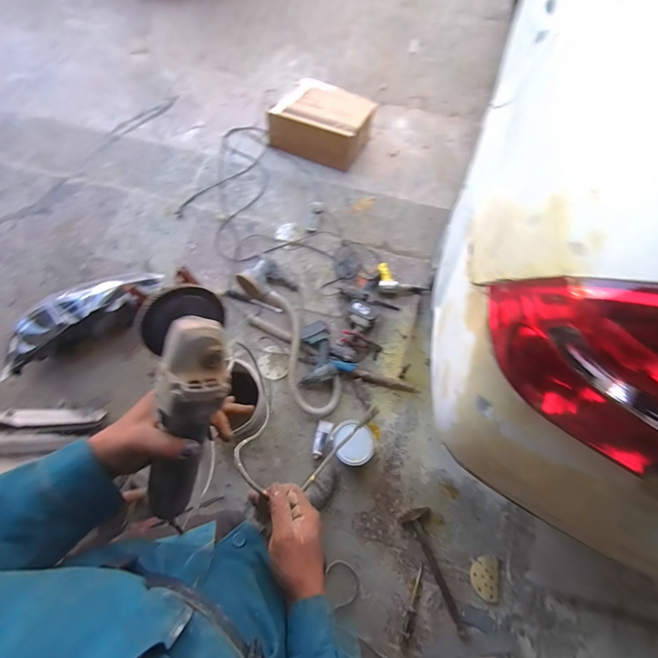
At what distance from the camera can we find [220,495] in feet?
4.314

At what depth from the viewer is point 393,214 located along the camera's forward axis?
5.722 feet

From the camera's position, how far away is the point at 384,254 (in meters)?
1.654

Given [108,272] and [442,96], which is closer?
[108,272]

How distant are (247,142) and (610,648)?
2.704 metres

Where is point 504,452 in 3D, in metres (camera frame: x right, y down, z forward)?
(0.349, 0.246, 0.699)

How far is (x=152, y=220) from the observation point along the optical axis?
1724 mm

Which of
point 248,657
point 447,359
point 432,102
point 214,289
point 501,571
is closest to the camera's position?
point 248,657

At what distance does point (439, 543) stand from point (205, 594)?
3.826ft

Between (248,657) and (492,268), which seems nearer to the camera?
(248,657)

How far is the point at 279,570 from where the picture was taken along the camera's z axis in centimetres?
41.4

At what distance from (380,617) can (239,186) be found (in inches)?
76.27

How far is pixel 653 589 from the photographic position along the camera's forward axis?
1230 millimetres

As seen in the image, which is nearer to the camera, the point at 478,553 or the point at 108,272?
the point at 478,553

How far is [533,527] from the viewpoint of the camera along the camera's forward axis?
4.203 feet

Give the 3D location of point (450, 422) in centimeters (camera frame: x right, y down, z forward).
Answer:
(28.5, 21.8, 82.2)

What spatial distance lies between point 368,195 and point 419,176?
39.2 centimetres

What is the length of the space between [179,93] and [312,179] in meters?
1.139

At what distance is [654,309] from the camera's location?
1.475ft

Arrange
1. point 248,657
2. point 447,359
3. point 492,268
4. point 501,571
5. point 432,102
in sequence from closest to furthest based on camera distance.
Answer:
point 248,657
point 492,268
point 447,359
point 501,571
point 432,102

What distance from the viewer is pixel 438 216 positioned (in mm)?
1682

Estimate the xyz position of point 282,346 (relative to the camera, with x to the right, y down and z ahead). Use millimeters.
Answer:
(-204, 78, 1533)

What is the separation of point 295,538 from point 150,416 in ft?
0.742
